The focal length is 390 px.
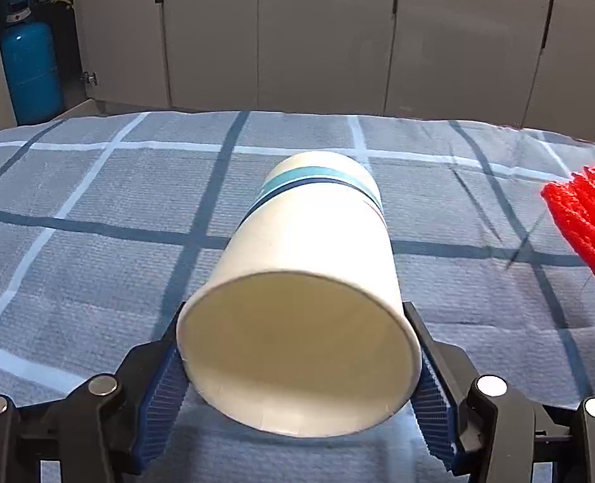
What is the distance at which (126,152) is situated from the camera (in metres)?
0.295

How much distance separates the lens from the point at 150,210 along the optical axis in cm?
24.0

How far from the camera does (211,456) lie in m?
0.131

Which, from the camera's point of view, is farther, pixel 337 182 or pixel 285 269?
pixel 337 182

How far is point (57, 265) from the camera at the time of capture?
0.199 metres

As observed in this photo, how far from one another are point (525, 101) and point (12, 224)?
46.13 inches

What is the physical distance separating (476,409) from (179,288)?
6.19 inches

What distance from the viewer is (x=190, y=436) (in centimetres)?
13.7

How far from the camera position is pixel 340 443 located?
0.136 metres

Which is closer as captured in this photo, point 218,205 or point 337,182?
point 337,182

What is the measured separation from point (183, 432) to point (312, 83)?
3.806 ft

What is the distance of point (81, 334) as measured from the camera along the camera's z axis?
16.8 cm

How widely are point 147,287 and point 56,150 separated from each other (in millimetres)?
207

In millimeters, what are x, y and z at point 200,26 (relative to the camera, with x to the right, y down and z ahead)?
(-329, -718, 1144)

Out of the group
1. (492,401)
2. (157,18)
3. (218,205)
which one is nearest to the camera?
(492,401)

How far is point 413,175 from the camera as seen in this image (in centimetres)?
27.2

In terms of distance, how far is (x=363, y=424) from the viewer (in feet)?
0.330

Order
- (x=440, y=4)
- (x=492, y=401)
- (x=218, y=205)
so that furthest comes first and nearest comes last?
(x=440, y=4) > (x=218, y=205) > (x=492, y=401)

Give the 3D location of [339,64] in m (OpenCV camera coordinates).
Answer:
(0.127, -0.525, 1.078)

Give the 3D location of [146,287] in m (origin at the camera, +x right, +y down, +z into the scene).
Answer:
(-0.079, 0.025, 0.193)

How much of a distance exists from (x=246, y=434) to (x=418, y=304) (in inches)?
4.03

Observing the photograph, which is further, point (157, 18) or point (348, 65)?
point (157, 18)
